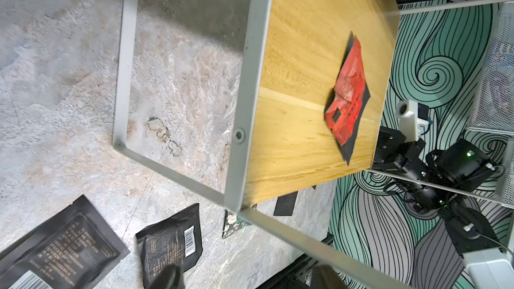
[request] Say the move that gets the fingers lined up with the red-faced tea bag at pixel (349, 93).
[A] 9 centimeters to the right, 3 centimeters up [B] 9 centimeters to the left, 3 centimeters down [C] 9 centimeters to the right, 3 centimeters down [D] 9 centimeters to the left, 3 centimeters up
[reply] A
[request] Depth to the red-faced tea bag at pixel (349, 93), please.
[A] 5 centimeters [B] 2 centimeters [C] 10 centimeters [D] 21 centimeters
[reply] D
